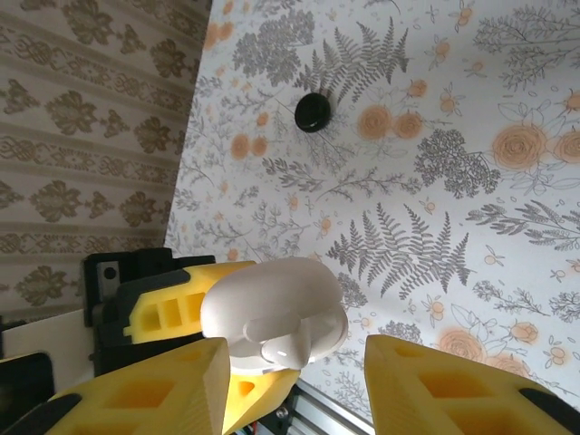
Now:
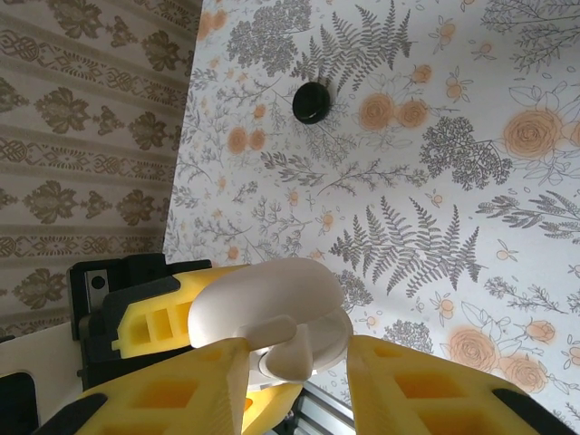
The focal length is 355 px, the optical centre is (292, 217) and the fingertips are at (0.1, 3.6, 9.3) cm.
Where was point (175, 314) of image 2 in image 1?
[185, 304]
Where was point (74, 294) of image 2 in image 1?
[87, 282]
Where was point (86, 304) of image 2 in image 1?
[98, 293]
